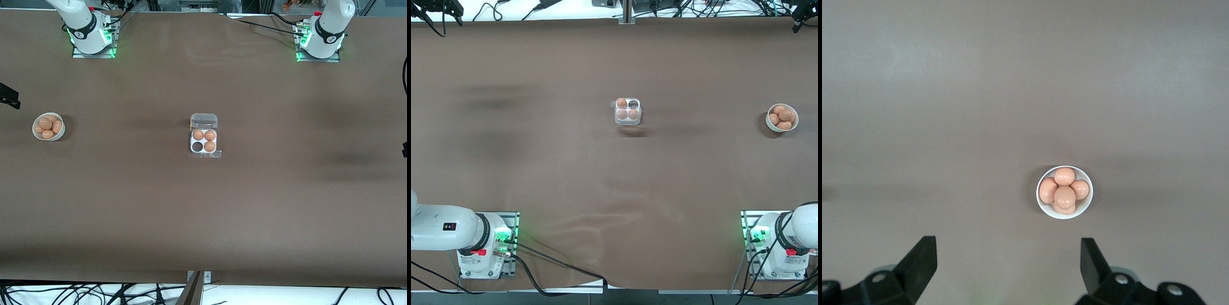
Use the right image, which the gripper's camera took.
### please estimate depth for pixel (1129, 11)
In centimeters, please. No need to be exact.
48 centimeters.

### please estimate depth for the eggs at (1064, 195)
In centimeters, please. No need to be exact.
48 centimeters.

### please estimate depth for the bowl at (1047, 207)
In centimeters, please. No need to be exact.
53 centimeters.

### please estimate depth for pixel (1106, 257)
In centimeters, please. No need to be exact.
60 centimeters.

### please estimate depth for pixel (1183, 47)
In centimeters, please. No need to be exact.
50 centimeters.

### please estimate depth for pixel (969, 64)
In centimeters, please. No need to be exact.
50 centimeters.

